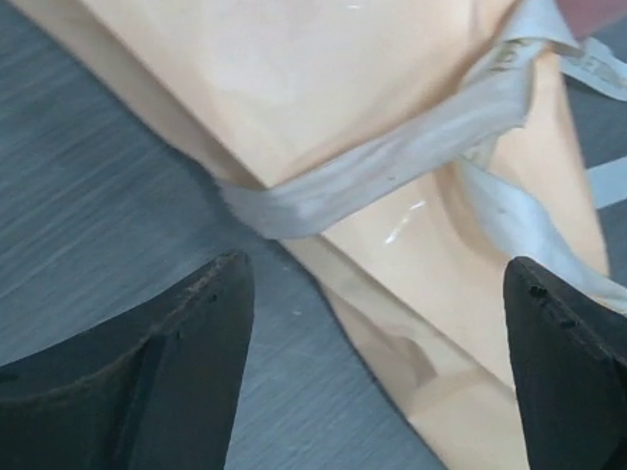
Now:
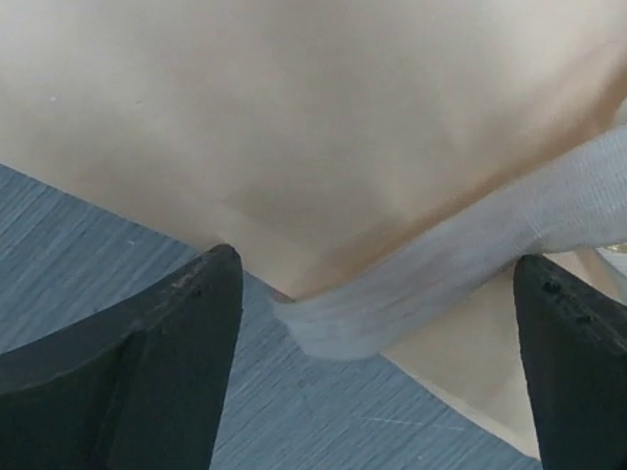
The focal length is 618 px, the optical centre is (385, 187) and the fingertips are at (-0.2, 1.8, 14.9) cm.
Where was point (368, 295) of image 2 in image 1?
[324, 184]
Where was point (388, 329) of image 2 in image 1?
[333, 212]
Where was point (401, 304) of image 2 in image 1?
[347, 192]
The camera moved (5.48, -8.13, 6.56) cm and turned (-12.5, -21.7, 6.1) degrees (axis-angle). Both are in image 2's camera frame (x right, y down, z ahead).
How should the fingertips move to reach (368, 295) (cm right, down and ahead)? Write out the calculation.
In image 1: (324, 184)
Lens distortion: small
Corrected for the turn = (324, 184) rotated by (12.5, 21.7, -6.1) degrees = (557, 37)
Shift in y = 37 - 295 = -258 px
Pixels from centre = 37 - 187 = -150 px
Depth = (focal length * move down - pixels from centre * move ahead) / shift = (618 * (-8.13) - (-150) * 6.56) / (-258) = (-5024.34 - (-984)) / (-258) = -4040.34 / (-258) = 15.7 cm
Right of the camera = (x - centre x) * depth / focal length = (368 - 385) * 15.7 / 618 = -0.4 cm
Down from the camera = (y - centre y) * depth / focal length = (295 - 187) * 15.7 / 618 = 2.7 cm
From the fingertips = (right, down, depth) - fingertips = (-0.4, 2.7, 15.7) - (-0.2, 1.8, 14.9) = (-0.2, 0.9, 0.8) cm
If I closed now, would that point be between the fingertips? maybe
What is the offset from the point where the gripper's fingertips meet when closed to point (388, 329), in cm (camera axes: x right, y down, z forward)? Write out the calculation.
In image 1: (333, 212)
Lens distortion: small
Corrected for the turn = (333, 212) rotated by (12.5, 21.7, -6.1) degrees = (570, 65)
Shift in y = 65 - 329 = -264 px
Pixels from centre = 65 - 187 = -122 px
Depth = (focal length * move down - pixels from centre * move ahead) / shift = (618 * (-8.13) - (-122) * 6.56) / (-264) = (-5024.34 - (-800.32)) / (-264) = -4224.02 / (-264) = 16.0 cm
Right of the camera = (x - centre x) * depth / focal length = (388 - 385) * 16.0 / 618 = 0.1 cm
Down from the camera = (y - centre y) * depth / focal length = (329 - 187) * 16.0 / 618 = 3.7 cm
From the fingertips = (right, down, depth) - fingertips = (0.1, 3.7, 16.0) - (-0.2, 1.8, 14.9) = (0.3, 1.9, 1.1) cm
If I closed now, would that point be between the fingertips? no
